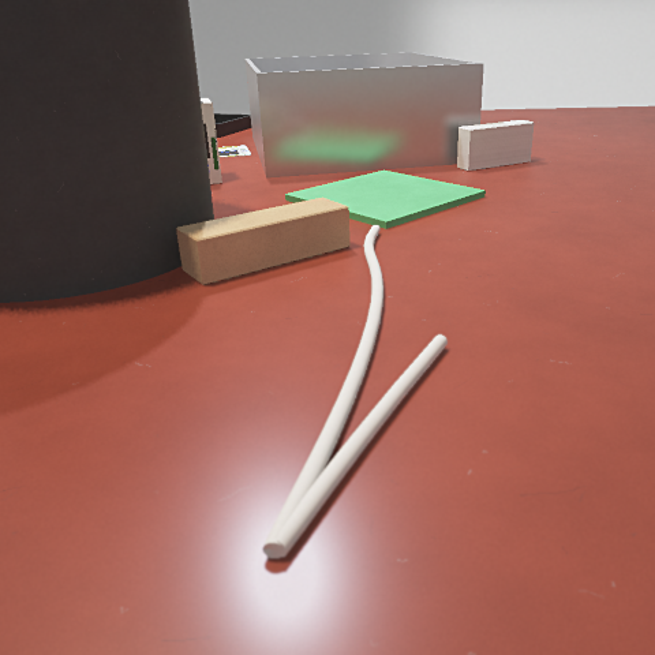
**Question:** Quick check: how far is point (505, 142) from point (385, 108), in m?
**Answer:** 0.108

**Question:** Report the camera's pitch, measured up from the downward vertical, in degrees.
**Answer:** 64

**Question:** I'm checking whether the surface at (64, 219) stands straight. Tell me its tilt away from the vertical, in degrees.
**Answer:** 1

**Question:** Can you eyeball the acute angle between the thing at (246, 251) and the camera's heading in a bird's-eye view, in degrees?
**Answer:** 58

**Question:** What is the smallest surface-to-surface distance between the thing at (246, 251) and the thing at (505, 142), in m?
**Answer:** 0.202

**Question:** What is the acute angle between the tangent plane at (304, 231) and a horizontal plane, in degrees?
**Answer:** 90

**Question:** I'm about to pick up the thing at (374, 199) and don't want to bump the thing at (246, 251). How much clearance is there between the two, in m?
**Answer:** 0.036

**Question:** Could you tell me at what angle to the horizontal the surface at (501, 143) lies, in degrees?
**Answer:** 90

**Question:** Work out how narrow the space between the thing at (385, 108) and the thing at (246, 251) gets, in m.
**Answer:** 0.171

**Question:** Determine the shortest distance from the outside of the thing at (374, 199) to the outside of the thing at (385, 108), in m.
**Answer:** 0.024

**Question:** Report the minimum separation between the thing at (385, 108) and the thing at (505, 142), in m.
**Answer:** 0.007

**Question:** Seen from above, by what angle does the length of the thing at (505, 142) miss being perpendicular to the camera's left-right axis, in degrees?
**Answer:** 67

